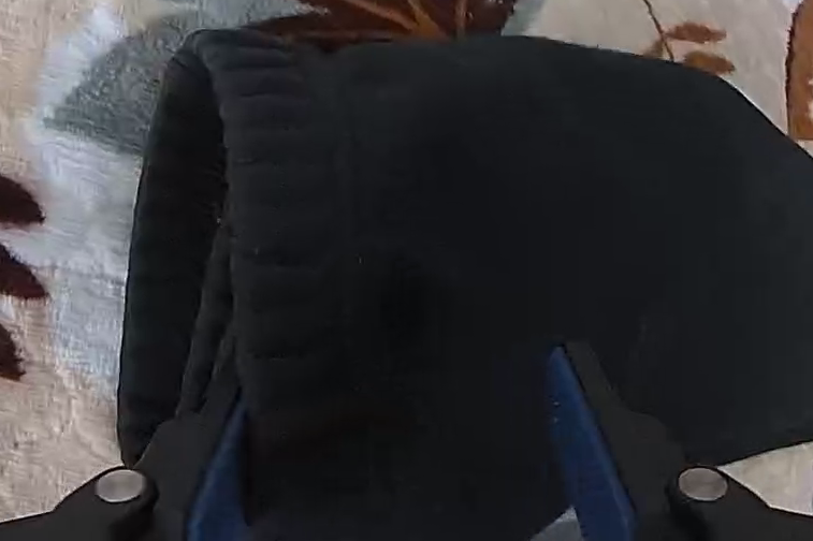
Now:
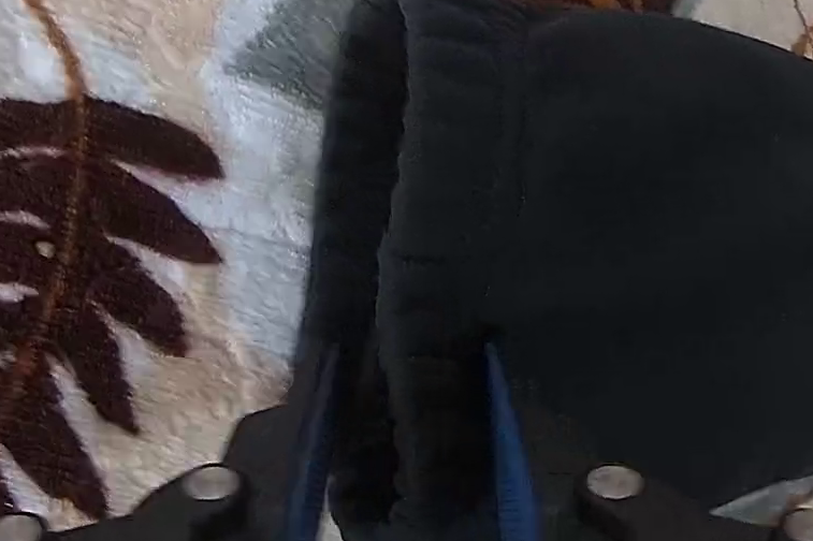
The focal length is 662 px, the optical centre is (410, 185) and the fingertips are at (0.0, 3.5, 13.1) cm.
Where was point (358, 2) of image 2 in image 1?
[170, 55]
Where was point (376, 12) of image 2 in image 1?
[181, 69]
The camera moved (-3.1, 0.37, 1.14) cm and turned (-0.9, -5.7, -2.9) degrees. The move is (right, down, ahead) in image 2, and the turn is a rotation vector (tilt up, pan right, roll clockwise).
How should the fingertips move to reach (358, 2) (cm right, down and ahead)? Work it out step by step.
Match in image 1: (170, 55)
Lens distortion: too large to triangulate
Depth by eye ≈ 13.9 cm
Right of the camera = (x − centre x) × depth ÷ focal length = (358 − 410) × 13.9 ÷ 662 = -1.1 cm
Down from the camera = (y − centre y) × depth ÷ focal length = (2 − 185) × 13.9 ÷ 662 = -3.8 cm
Offset = (right, down, depth) − fingertips = (-1.1, -3.8, 13.9) − (0.0, 3.5, 13.1) = (-1.1, -7.3, 0.8) cm
Between the fingers? no
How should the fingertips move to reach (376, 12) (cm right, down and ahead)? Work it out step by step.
Match in image 1: (181, 69)
Lens distortion: too large to triangulate
Depth by eye ≈ 13.7 cm
Right of the camera = (x − centre x) × depth ÷ focal length = (376 − 410) × 13.7 ÷ 662 = -0.7 cm
Down from the camera = (y − centre y) × depth ÷ focal length = (12 − 185) × 13.7 ÷ 662 = -3.6 cm
Offset = (right, down, depth) − fingertips = (-0.7, -3.6, 13.7) − (0.0, 3.5, 13.1) = (-0.7, -7.1, 0.6) cm
Between the fingers? no
